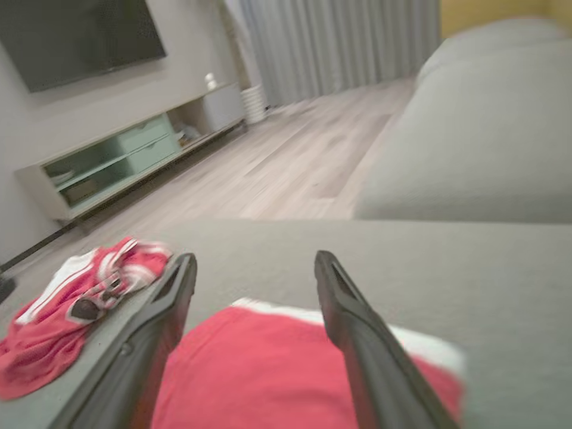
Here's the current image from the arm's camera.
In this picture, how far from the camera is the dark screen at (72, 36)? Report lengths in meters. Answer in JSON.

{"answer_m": 1.894}

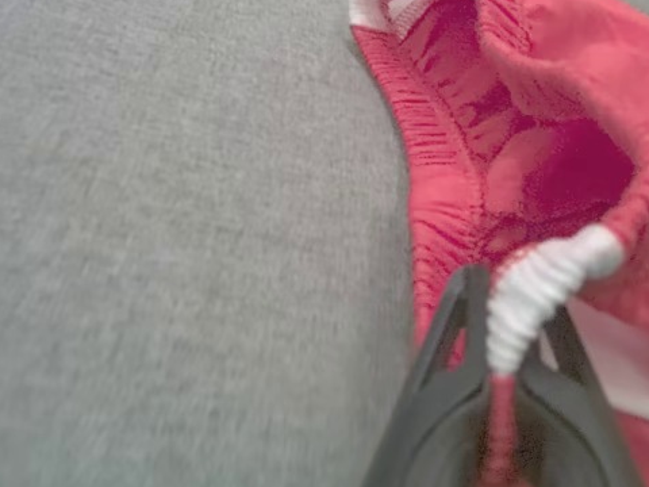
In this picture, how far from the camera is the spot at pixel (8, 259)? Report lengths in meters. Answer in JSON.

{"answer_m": 0.138}

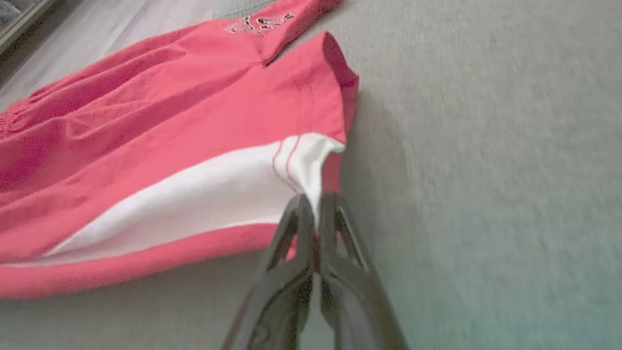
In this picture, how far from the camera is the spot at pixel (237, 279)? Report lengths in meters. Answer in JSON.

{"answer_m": 0.177}

